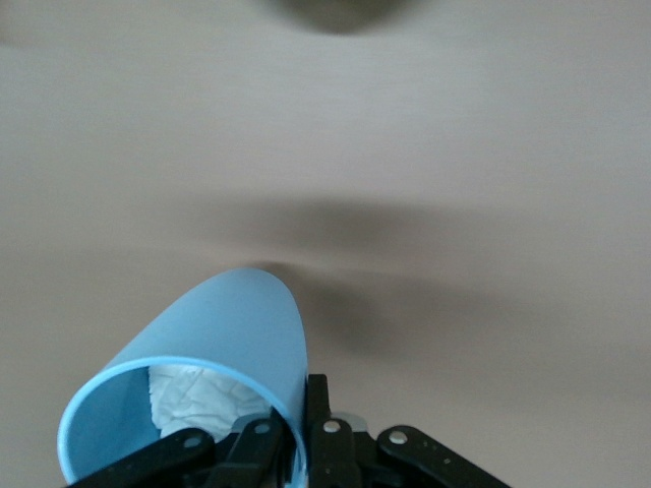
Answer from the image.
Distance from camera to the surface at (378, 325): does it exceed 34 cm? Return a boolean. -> false
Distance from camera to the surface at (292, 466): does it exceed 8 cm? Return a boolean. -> true
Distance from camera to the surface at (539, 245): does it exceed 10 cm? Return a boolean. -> true
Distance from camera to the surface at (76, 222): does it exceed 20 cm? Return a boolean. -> true
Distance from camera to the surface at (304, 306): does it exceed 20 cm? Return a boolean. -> true
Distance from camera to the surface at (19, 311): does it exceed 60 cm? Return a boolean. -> false
